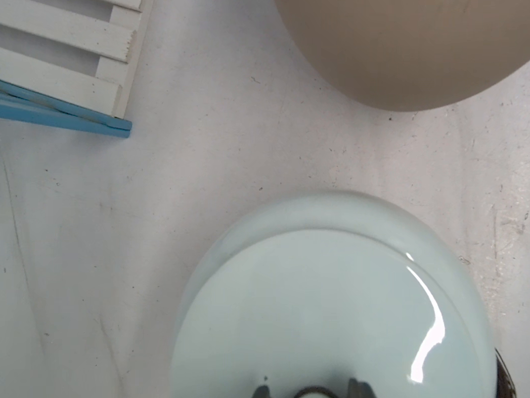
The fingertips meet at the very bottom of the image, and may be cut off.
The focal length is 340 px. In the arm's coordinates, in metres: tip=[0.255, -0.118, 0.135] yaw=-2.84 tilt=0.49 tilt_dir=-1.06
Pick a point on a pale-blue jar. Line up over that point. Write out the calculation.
Pale-blue jar: pixel (328, 311)
Spot straight below the gripper: (305, 397)
Gap right in the picture ~ 0.007 m
Gap up in the picture ~ 0.024 m
Picture right, in the arm's axes = (cos(yaw), sin(yaw)) = (cos(-2.84), sin(-2.84)) = (-0.955, -0.297)
Picture up, in the arm's axes = (-sin(yaw), cos(yaw)) = (0.297, -0.955)
Move = gap right * picture right + gap up * picture up = 0.007 * (-0.955, -0.297) + 0.024 * (0.297, -0.955) = (0.000, -0.025) m
Goal = tip + move = (0.255, -0.118) + (0.000, -0.025) = (0.255, -0.143) m
Distance to move = sqrt(0.000**2 + (-0.025)**2) = 0.025 m
Lined up before moving (within 0.02 m)? 0.025 >= 0.02, so no
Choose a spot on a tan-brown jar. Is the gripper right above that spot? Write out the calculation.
Tan-brown jar: pixel (434, 21)
Spot straight below the gripper: (305, 397)
Gap right in the picture ~ 0.037 m
Gap up in the picture ~ 0.099 m
Picture right, in the arm's axes = (cos(yaw), sin(yaw)) = (cos(-2.84), sin(-2.84)) = (-0.955, -0.297)
Picture up, in the arm's axes = (-sin(yaw), cos(yaw)) = (0.297, -0.955)
Move = gap right * picture right + gap up * picture up = 0.037 * (-0.955, -0.297) + 0.099 * (0.297, -0.955) = (-0.006, -0.106) m
Goal = tip + move = (0.255, -0.118) + (-0.006, -0.106) = (0.249, -0.224) m
Distance to move = sqrt((-0.006)**2 + (-0.106)**2) = 0.106 m
Lined up (within 0.02 m)? 0.106 >= 0.02, so no
